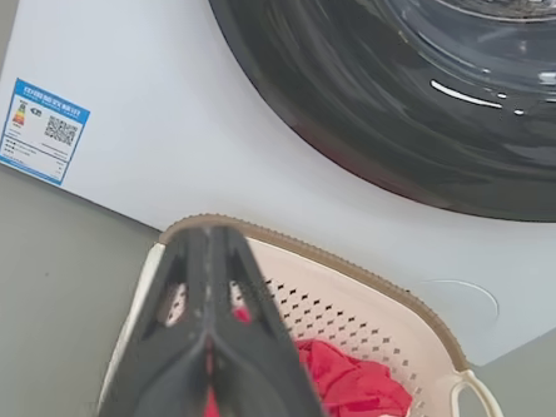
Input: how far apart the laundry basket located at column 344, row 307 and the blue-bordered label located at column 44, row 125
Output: Just about 13.4 in.
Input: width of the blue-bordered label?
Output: That'd be about 2.9 in.
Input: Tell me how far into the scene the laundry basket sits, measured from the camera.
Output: About 23.3 in from the camera.
